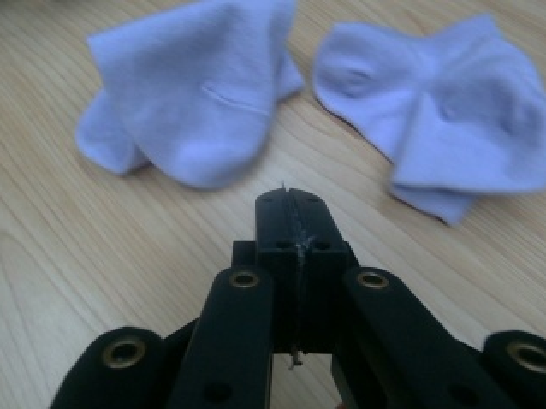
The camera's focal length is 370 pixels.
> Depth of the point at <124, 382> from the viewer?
Roughly 2.0 in.
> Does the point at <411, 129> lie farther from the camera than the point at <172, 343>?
Yes.
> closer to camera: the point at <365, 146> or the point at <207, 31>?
The point at <207, 31>.
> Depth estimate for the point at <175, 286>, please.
Roughly 5.1 in.
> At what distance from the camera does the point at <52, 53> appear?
Roughly 7.0 in.
